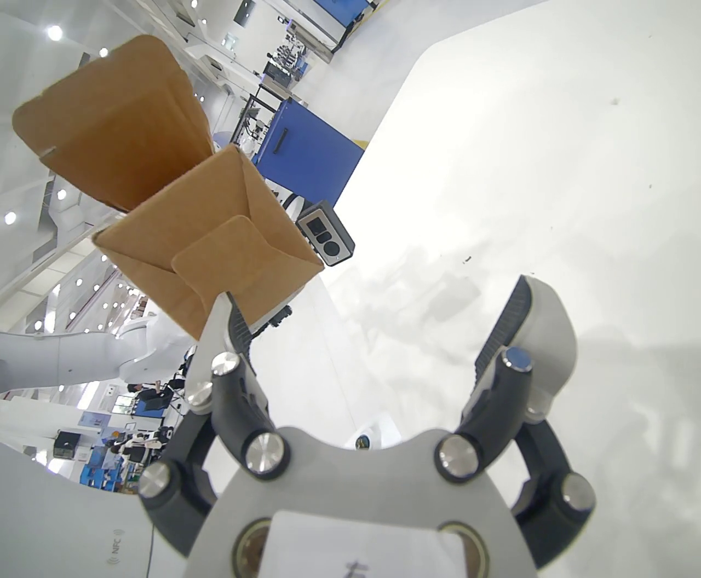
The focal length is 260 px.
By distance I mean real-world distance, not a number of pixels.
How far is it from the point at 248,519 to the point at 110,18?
6.608m

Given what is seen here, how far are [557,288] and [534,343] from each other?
0.653 feet

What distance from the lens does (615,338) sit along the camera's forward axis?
0.187m

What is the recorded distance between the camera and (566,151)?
266mm

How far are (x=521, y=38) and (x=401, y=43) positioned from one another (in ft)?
10.025

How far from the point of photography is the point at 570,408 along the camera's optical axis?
19.3cm

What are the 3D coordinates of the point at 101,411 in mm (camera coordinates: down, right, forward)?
(2310, -4343, 4038)

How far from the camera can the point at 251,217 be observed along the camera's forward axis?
0.478ft

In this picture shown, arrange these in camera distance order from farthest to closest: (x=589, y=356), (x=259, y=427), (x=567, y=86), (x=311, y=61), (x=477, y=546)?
(x=311, y=61)
(x=567, y=86)
(x=589, y=356)
(x=259, y=427)
(x=477, y=546)

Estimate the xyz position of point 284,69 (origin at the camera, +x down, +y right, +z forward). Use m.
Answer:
(-4.044, -1.450, 5.010)

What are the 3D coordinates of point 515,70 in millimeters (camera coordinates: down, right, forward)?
(-291, 222, 361)

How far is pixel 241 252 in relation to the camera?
14.8 cm

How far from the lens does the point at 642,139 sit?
0.696ft

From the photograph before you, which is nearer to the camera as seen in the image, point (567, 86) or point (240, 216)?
point (240, 216)

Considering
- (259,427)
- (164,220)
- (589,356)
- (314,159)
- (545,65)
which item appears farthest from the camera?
(314,159)

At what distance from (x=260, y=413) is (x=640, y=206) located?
0.980ft

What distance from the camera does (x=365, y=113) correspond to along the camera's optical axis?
273.1 cm

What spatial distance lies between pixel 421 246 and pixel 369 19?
5433mm

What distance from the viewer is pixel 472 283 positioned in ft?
0.981

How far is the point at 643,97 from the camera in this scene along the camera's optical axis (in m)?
0.220

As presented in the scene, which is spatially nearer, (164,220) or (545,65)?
(164,220)

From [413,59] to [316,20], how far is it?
11.508ft

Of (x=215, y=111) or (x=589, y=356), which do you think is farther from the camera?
(x=215, y=111)
